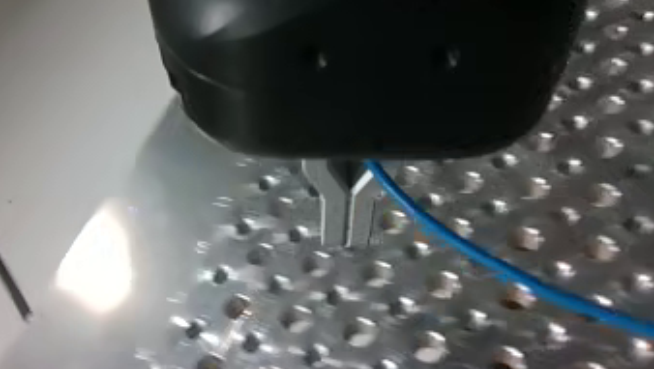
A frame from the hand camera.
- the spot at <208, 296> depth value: 18.8 centimetres
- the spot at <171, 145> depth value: 23.9 centimetres
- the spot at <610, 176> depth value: 18.8 centimetres
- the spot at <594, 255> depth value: 17.2 centimetres
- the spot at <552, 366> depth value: 15.4 centimetres
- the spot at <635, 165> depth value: 18.9 centimetres
